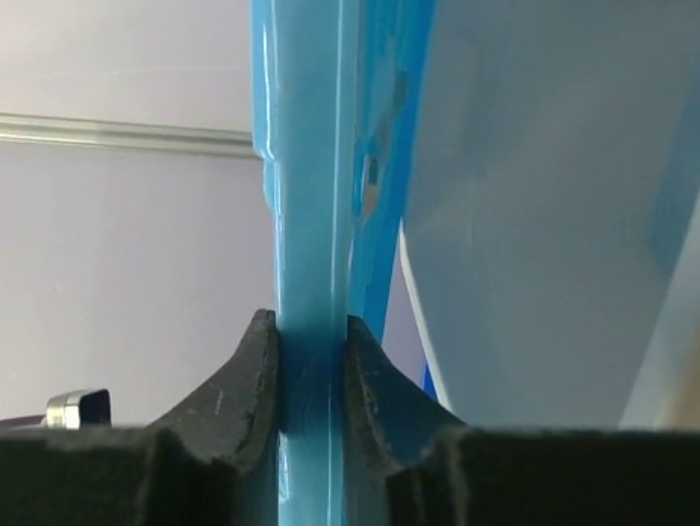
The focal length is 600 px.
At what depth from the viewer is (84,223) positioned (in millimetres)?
795

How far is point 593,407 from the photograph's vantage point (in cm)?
28.2

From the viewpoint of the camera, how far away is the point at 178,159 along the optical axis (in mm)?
814

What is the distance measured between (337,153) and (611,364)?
0.26 metres

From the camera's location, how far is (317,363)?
12.2cm

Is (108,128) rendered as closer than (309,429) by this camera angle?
No

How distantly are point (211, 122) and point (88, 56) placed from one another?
0.19 meters

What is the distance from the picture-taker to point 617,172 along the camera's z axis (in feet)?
1.39

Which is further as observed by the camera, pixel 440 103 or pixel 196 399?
pixel 440 103

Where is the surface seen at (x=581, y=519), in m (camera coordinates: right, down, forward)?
(0.012, 0.014, 0.032)

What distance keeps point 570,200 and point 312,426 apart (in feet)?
1.15

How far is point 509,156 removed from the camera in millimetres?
419

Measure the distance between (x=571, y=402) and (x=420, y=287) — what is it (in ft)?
0.41

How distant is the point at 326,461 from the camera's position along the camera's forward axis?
135 millimetres

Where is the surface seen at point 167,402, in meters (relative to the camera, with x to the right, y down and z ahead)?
(-0.244, 0.186, 0.786)

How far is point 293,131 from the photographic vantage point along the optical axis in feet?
0.33

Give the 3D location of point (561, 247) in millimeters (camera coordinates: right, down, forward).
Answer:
(149, -11, 426)

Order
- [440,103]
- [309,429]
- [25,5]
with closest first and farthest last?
[309,429]
[440,103]
[25,5]

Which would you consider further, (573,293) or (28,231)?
(28,231)

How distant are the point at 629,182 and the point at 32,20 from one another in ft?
1.83

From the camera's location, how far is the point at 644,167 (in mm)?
420

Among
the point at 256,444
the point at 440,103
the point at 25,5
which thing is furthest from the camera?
the point at 25,5

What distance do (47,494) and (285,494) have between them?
0.364ft
